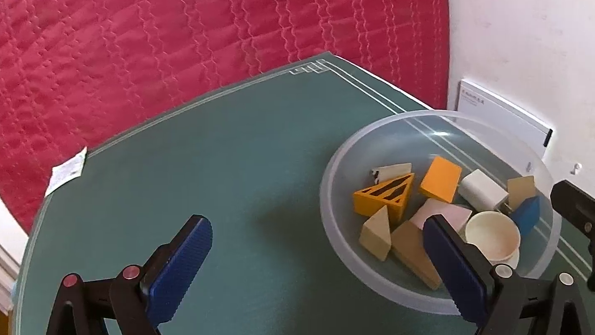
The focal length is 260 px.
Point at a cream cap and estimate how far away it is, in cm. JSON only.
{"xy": [491, 233], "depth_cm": 15.9}
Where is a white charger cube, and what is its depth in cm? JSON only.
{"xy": [483, 189], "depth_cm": 19.0}
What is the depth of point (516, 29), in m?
0.543
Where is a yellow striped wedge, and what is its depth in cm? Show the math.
Location: (384, 197)
Edge pixels: (380, 181), (394, 224)
Span in the image = √((394 − 380)² + (224 − 181)²) = 45 px
Physical span ≈ 3.7 cm
Distance from the camera = focal length × physical span ÷ span in the image = 260 × 3.7 ÷ 45 = 21.4 cm
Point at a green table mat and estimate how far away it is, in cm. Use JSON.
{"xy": [217, 166], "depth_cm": 31.7}
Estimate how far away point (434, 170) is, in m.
0.204
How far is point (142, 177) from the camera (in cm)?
32.2
